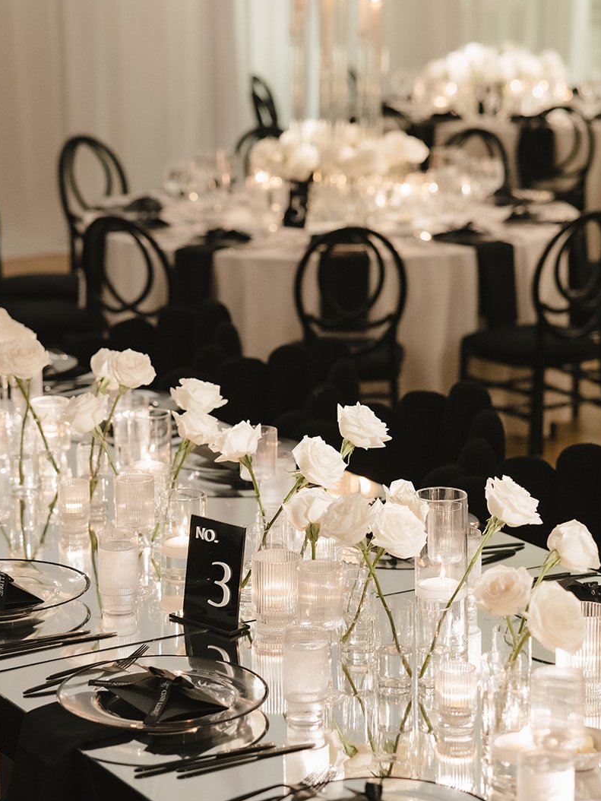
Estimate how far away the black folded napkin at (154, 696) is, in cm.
210.4
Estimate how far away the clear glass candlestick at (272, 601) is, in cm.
235.7
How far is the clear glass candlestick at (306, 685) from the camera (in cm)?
205.9
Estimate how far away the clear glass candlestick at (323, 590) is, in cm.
225.0
